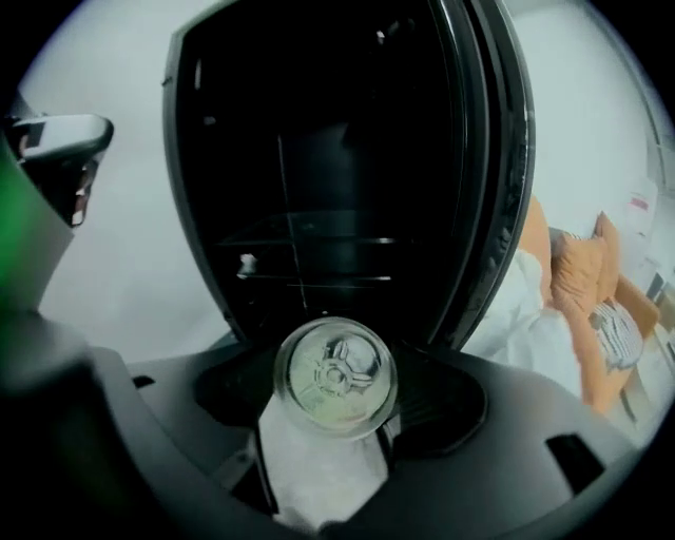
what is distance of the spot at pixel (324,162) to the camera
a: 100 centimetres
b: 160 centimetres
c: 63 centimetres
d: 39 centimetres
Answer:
d: 39 centimetres
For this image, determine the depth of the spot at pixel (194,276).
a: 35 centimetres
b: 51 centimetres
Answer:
b: 51 centimetres
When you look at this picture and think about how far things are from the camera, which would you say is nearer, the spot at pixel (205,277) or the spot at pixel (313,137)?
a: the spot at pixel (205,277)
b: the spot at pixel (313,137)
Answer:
a: the spot at pixel (205,277)
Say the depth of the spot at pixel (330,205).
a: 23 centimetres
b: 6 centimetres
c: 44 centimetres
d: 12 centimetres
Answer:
c: 44 centimetres
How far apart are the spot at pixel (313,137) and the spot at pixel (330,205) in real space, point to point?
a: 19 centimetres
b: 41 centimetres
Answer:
a: 19 centimetres
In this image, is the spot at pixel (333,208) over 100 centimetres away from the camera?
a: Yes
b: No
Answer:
b: No
